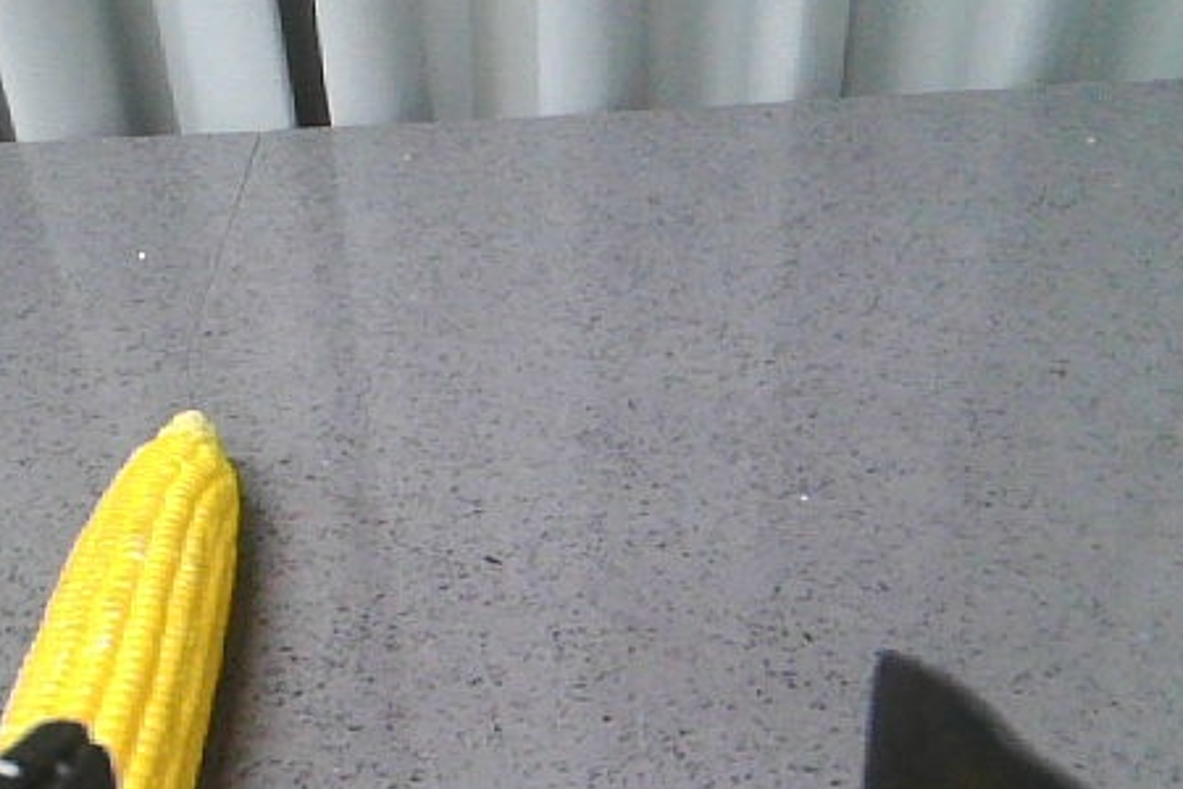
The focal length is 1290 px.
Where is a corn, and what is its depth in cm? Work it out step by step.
Pixel: (127, 650)
Edge pixels: (45, 619), (218, 673)
Size in the image = sqrt((218 - 45)^2 + (673 - 619)^2) = 181 px
Real size: about 4.7 cm
Depth = focal length * real size / size in the image = 1290 * 4.7 / 181 = 33.5 cm
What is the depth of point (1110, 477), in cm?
42.9
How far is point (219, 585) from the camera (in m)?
0.37
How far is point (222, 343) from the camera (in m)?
0.53
